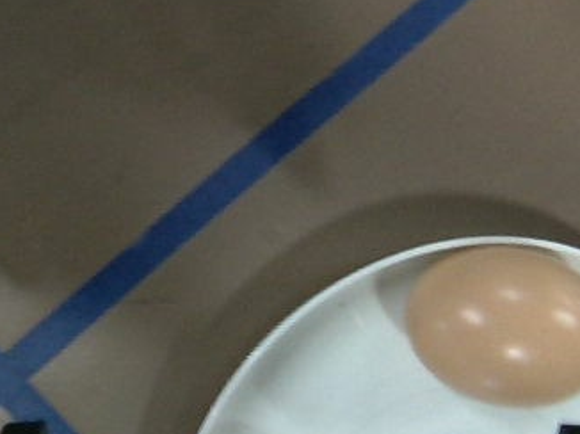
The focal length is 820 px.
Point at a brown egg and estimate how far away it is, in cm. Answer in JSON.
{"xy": [507, 326], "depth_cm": 21.7}
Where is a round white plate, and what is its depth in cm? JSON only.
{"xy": [335, 424], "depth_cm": 24.1}
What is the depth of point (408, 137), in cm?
24.1
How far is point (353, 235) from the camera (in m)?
0.241
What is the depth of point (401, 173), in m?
0.242
